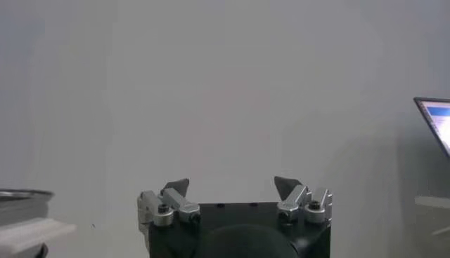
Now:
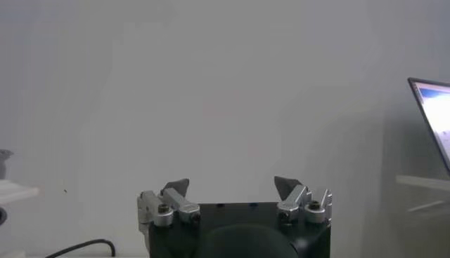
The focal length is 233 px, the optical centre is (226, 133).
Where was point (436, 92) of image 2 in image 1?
[446, 109]
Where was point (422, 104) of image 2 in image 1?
[432, 123]
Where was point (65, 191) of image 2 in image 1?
[91, 222]
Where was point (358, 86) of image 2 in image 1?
[364, 110]
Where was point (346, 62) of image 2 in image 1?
[350, 87]
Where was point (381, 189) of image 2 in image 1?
[400, 212]
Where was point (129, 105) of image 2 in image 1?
[147, 141]
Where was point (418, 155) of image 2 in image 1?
[437, 175]
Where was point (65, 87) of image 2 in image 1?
[92, 128]
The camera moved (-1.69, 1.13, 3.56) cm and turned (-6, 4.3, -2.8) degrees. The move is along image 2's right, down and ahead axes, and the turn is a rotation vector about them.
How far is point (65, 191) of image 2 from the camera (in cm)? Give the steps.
Match in image 1: (91, 222)
Lens distortion: small
With the camera's turn undone = (91, 222) rotated by (6, -4.3, 2.8) degrees = (68, 191)
Disparity in x = 68 − 65 = 3 px, too small to triangulate
Depth ≈ 47.3 cm
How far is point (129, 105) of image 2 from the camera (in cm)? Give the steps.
Match in image 1: (147, 141)
Lens distortion: small
With the camera's turn undone = (147, 141) rotated by (6, -4.3, 2.8) degrees = (127, 112)
Disparity in y = 112 − 105 = 7 px, too small to triangulate
Depth ≈ 49.9 cm
